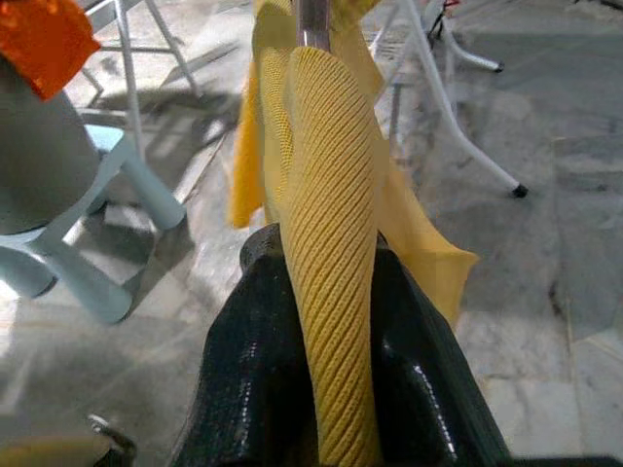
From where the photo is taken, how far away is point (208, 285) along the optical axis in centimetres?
91.4

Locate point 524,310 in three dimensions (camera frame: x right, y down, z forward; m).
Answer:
(0.444, 0.170, 0.825)

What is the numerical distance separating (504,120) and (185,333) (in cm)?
105.2

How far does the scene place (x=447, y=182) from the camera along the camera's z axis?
103.4 cm

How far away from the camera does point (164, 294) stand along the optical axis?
91.1cm

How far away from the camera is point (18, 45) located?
504 millimetres

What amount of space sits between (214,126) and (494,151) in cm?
83.6

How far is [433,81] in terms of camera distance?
85.5 cm

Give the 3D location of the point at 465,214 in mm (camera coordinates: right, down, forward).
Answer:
(377, -36, 968)

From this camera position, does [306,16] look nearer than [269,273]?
No

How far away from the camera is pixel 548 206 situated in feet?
3.159

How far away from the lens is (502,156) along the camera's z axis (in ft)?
3.536

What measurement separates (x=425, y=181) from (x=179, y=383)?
75.7 cm

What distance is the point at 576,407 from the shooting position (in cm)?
71.6

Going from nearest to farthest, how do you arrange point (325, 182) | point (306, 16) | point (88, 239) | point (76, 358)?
point (325, 182), point (306, 16), point (76, 358), point (88, 239)

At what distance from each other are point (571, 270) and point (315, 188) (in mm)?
989

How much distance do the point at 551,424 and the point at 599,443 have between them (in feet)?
0.239

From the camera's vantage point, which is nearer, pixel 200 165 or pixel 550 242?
pixel 550 242

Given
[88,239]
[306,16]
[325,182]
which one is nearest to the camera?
[325,182]

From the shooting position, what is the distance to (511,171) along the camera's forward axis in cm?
104.0

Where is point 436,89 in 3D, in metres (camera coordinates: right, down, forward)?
(0.275, -0.309, 0.870)

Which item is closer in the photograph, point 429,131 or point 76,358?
point 76,358

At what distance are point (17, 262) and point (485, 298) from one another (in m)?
1.032
